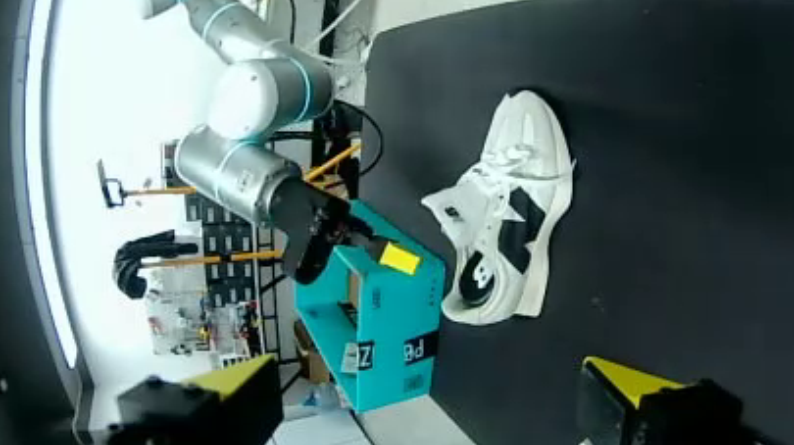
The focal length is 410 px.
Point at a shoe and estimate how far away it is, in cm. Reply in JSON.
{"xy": [500, 210], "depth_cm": 46.2}
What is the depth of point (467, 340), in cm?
65.6
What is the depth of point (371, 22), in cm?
265.2
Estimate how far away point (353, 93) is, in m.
2.923
